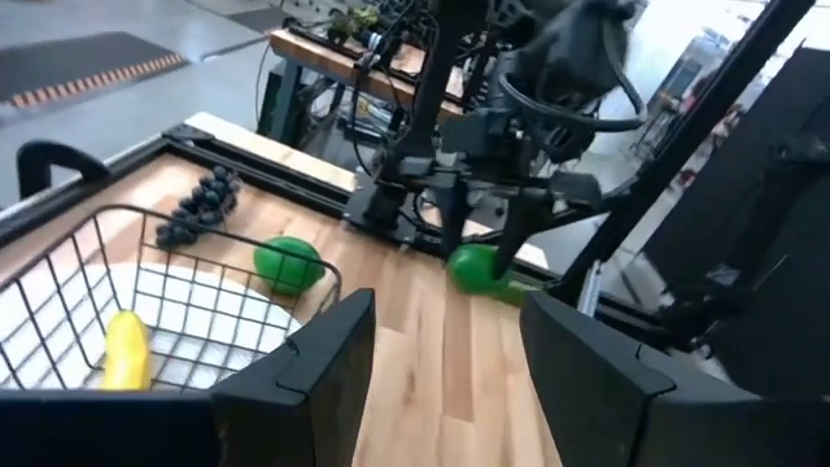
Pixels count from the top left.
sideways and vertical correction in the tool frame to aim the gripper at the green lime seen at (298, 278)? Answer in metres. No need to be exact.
0.16 metres to the left and 0.17 metres down
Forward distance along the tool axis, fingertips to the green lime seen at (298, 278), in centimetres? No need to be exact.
Around 37 centimetres
